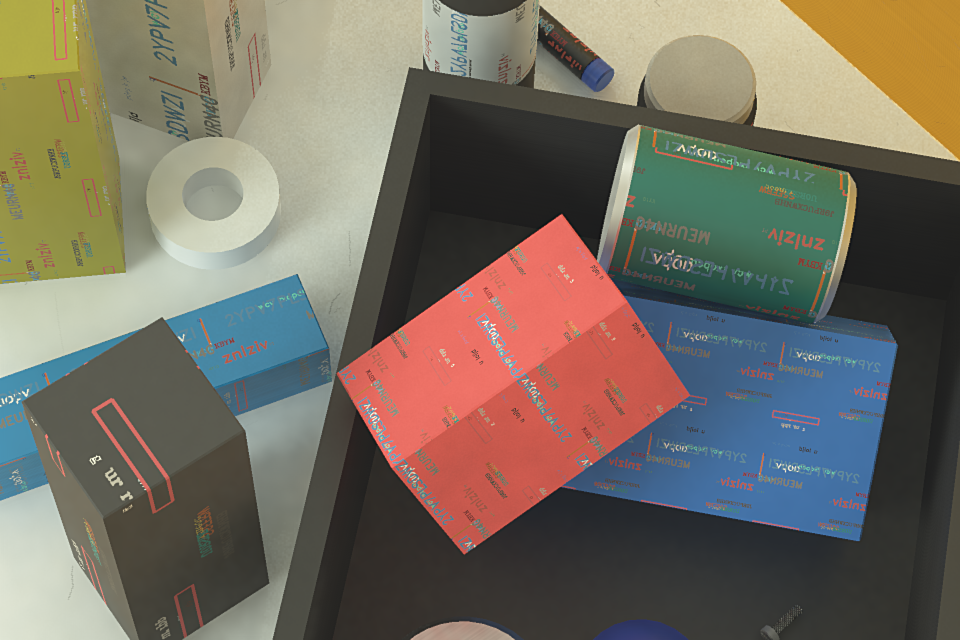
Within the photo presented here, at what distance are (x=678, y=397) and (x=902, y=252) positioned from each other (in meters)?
0.20

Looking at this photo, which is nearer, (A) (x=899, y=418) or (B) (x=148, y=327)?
(B) (x=148, y=327)

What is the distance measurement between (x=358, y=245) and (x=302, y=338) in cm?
8.8

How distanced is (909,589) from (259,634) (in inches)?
12.60

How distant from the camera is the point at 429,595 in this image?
1280 millimetres

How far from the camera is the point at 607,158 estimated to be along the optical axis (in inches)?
50.94

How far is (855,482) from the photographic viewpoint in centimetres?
123.1

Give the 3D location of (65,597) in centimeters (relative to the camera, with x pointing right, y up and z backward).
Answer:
(-20.3, -13.6, -127.9)

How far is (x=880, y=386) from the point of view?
1224 mm

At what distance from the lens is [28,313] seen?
1.35 m

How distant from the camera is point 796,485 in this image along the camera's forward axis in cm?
123.3

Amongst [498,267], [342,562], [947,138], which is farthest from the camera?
[947,138]

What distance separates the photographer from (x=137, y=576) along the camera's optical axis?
3.845 ft

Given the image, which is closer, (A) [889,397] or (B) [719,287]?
(B) [719,287]

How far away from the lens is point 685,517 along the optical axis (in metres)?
1.30

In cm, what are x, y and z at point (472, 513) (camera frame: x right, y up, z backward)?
(-0.3, -8.7, -117.0)

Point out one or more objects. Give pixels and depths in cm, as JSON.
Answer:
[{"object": "box", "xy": [511, 385], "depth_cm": 113.2}]

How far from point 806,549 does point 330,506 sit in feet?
0.85
